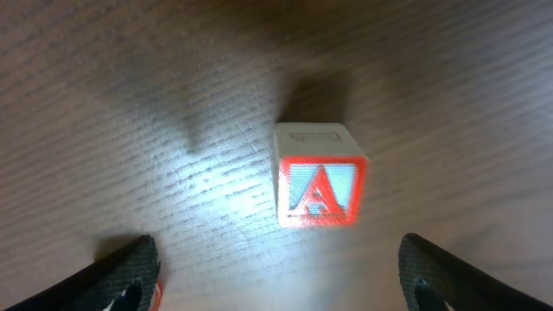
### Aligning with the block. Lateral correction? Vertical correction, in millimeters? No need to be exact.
right by 16 mm / up by 31 mm

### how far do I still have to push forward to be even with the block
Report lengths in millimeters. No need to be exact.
~11 mm

